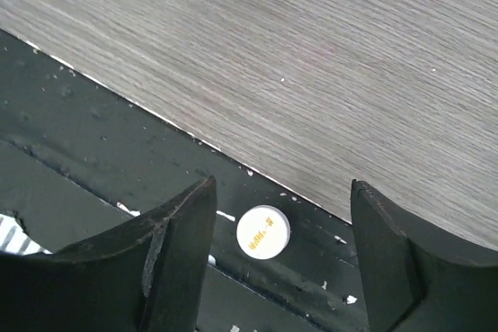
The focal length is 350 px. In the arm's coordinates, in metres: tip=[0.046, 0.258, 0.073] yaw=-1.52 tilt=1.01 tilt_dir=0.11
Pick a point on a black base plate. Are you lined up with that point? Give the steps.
Black base plate: pixel (72, 140)
Going straight down, the gripper lands at: (293, 193)
Error right in the picture ≈ -0.142 m
Error up in the picture ≈ 0.032 m
Picture right, in the arm's axes = (cos(yaw), sin(yaw)) = (cos(-1.52), sin(-1.52)) = (0.051, -0.999)
Picture up, in the arm's axes = (-sin(yaw), cos(yaw)) = (0.999, 0.051)
Move = error right × picture right + error up × picture up = -0.142 × (0.051, -0.999) + 0.032 × (0.999, 0.051) = (0.025, 0.143) m
New position = tip + move = (0.046, 0.258) + (0.025, 0.143) = (0.071, 0.401) m
Distance to move = √(0.025² + 0.143²) = 0.145 m
Lined up (within 0.02 m)? 0.145 ≥ 0.02, so no
